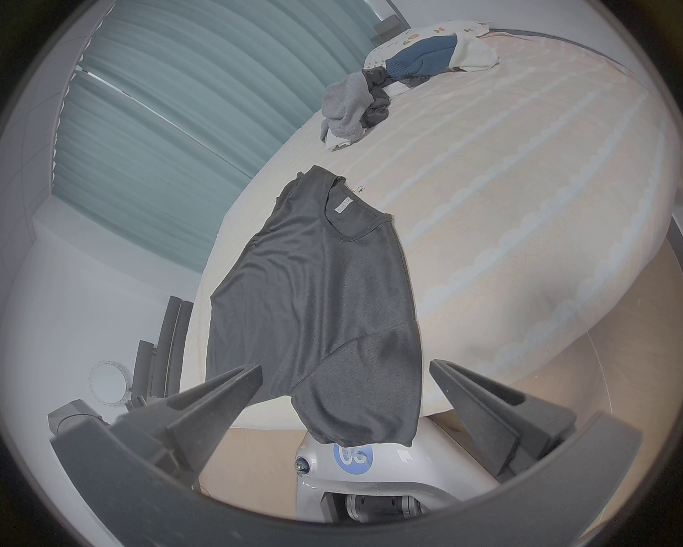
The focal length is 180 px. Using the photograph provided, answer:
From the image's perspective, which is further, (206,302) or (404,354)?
(206,302)

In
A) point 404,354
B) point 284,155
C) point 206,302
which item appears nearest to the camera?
point 404,354

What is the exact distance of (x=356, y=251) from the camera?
0.783 feet

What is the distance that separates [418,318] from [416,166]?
0.214 meters

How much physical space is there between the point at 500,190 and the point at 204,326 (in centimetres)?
87.0

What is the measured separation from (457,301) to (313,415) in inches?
7.85

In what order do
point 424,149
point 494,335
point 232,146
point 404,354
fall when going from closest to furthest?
point 494,335, point 404,354, point 424,149, point 232,146

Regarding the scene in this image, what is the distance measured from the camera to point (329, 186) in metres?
0.339

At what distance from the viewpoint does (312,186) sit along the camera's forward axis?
38.8cm

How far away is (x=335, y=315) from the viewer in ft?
0.709

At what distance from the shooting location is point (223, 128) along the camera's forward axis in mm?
1064

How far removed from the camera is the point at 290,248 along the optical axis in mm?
351

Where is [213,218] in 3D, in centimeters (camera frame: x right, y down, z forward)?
(-135.1, -58.7, 167.8)

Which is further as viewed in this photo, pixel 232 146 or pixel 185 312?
pixel 185 312

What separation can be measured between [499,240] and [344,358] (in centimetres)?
19.2

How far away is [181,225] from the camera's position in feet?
5.304

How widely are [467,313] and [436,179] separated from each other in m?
0.169

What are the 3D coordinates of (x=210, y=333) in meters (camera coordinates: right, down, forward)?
(-0.416, 0.188, 0.497)

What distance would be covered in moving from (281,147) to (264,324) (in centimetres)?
119.3

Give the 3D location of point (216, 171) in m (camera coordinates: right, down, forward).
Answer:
(-1.115, -0.916, 1.317)

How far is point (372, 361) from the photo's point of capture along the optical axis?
0.167 metres

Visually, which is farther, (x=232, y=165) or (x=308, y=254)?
(x=232, y=165)

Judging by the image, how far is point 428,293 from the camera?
165 mm
